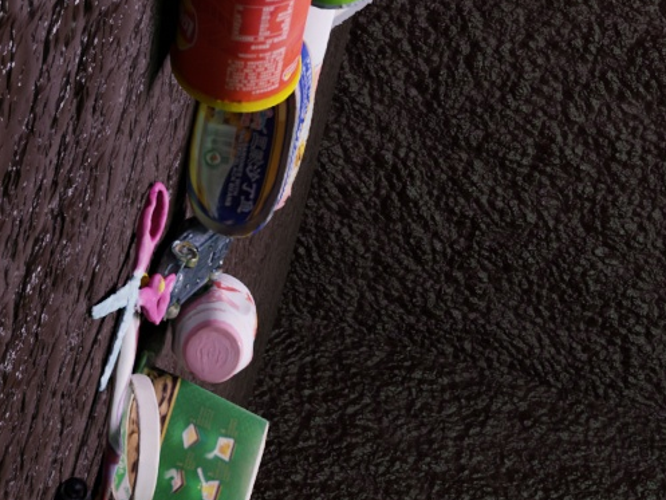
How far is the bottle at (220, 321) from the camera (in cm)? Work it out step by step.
Edge pixels: (218, 273), (218, 383)
True span: about 8.2 cm
Apparent span = 383 - 273 = 110 px
Focal length: about 1230 px
Depth = focal length * true span / apparent span = 1230 * 8.2 / 110 = 91.7 cm
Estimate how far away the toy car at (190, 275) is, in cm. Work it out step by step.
Edge pixels: (227, 236), (166, 318)
True span: about 7.3 cm
Apparent span = sqrt((227 - 166)^2 + (318 - 236)^2) = 102 px
Depth = focal length * true span / apparent span = 1230 * 7.3 / 102 = 88.0 cm
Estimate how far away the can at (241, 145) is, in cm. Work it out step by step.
Edge pixels: (306, 46), (207, 228)
True span: about 14.2 cm
Apparent span = sqrt((306 - 207)^2 + (228 - 46)^2) = 207 px
Depth = focal length * true span / apparent span = 1230 * 14.2 / 207 = 84.4 cm
